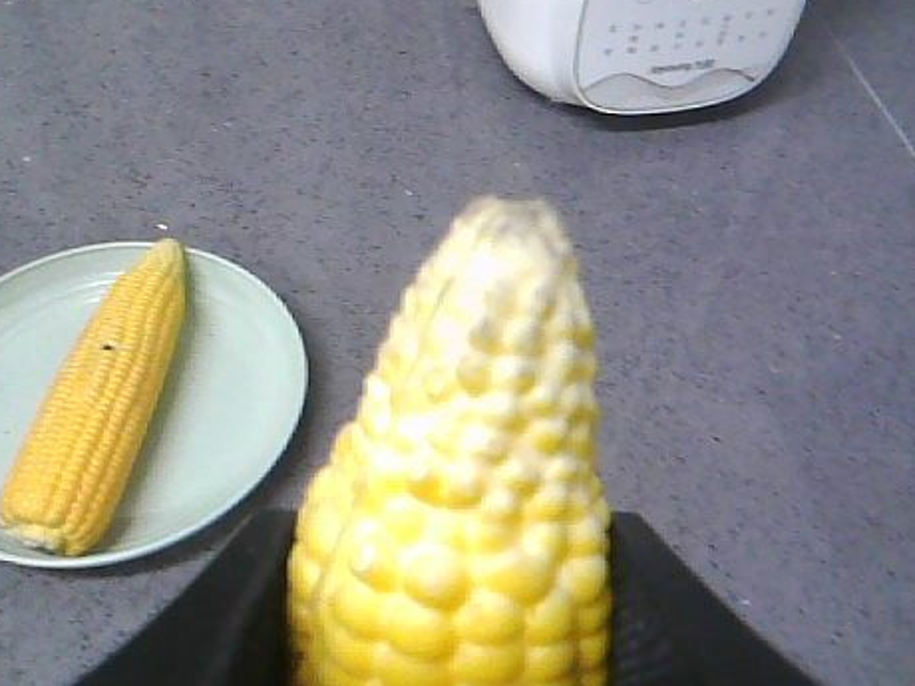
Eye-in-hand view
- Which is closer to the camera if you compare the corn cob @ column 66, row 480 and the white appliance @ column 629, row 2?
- the corn cob
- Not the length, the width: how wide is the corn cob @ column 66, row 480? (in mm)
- Around 46 millimeters across.
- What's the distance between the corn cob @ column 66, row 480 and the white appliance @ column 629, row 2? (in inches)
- Roughly 16.4 inches in a straight line.
